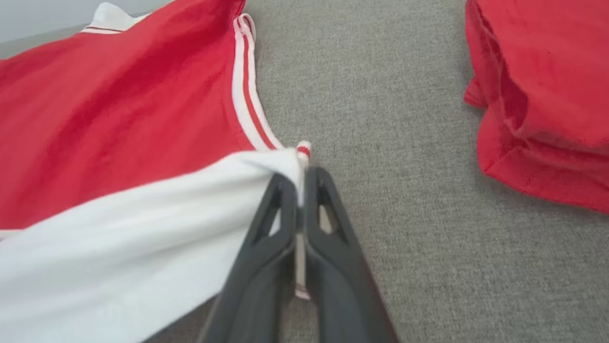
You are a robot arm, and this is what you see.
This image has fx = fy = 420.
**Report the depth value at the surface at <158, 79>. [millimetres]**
It's roughly 271 millimetres from the lens.

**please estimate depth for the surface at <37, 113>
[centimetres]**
Maybe 26.3 centimetres.

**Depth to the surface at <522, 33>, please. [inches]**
Looks like 6.3 inches.

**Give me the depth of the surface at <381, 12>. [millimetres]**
That's 292 millimetres.

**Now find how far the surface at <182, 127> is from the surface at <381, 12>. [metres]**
About 0.160 metres.

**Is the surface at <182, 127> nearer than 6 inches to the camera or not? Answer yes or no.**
No.

